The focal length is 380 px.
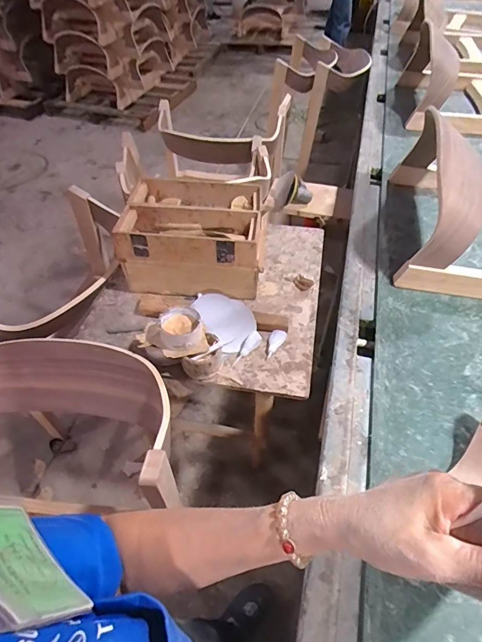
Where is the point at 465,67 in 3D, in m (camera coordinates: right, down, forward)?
(1.125, -1.272, 1.924)

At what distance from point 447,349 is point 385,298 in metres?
0.18

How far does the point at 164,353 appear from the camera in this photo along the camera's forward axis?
734mm

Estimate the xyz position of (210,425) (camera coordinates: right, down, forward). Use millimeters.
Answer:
(-93, 322, 1172)

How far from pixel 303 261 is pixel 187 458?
830 mm

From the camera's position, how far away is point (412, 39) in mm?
2163

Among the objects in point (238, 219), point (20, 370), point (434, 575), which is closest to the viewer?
point (434, 575)

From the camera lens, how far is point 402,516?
0.800ft

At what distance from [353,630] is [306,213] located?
113.3 cm

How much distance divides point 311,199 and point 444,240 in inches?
24.66

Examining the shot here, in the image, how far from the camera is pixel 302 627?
0.50 meters

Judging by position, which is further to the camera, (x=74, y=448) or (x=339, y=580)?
(x=74, y=448)

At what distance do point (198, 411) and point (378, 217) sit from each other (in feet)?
2.92

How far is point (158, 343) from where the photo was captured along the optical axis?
769 mm

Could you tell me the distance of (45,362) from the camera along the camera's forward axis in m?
0.79

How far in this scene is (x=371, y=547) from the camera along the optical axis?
24.6cm

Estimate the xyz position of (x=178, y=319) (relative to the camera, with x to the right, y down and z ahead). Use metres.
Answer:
(-0.125, -0.002, 0.764)

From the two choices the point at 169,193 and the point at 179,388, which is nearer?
the point at 169,193

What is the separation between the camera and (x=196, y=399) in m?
1.45

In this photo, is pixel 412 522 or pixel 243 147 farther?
pixel 243 147

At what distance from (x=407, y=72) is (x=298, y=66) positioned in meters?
0.89

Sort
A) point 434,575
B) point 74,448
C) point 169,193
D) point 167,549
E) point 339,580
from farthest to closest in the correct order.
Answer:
1. point 74,448
2. point 169,193
3. point 339,580
4. point 167,549
5. point 434,575

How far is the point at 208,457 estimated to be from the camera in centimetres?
137.7
